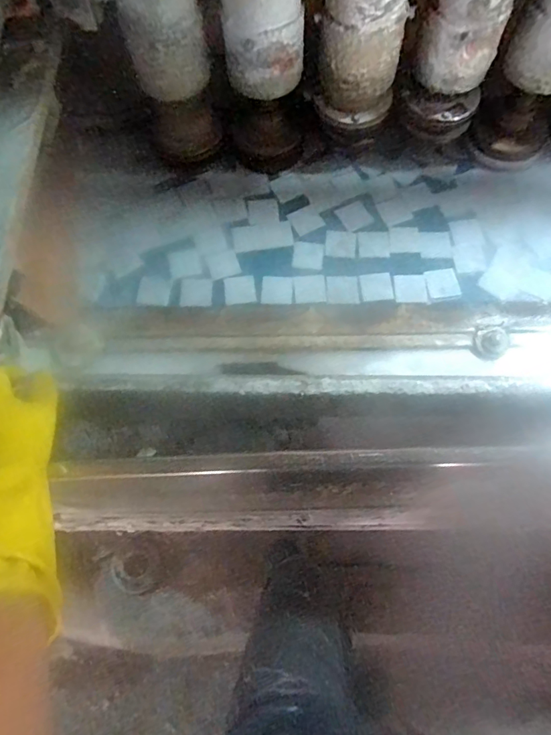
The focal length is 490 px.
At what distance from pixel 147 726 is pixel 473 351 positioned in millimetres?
1017

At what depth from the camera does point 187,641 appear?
102.5 centimetres

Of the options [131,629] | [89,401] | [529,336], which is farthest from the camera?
[131,629]

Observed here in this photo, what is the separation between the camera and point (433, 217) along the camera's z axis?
0.77 meters

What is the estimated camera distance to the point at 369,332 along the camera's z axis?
0.71m

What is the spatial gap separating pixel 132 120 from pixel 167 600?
930 millimetres

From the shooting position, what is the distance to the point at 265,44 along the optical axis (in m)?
0.60

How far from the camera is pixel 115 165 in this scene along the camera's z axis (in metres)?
0.78

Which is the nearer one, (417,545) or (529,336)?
(529,336)

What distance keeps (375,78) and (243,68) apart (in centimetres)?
17.4

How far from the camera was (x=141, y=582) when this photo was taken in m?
1.04

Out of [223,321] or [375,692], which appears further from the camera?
[375,692]

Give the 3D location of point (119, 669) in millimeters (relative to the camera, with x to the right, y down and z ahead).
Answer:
(-341, 659, 1054)

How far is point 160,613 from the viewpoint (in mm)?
1034

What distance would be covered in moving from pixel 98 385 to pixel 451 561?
0.93 meters

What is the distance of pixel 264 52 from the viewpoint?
24.02 inches

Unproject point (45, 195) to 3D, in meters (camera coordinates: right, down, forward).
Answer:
(-0.353, -0.263, 0.747)

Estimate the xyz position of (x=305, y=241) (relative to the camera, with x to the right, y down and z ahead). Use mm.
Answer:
(47, -196, 757)

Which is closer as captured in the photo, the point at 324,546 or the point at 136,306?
the point at 136,306

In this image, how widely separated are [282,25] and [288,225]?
259 millimetres

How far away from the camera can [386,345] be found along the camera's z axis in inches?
27.94

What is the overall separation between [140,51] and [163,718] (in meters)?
1.23

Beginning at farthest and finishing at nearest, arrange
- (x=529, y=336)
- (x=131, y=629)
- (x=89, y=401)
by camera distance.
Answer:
(x=131, y=629)
(x=529, y=336)
(x=89, y=401)
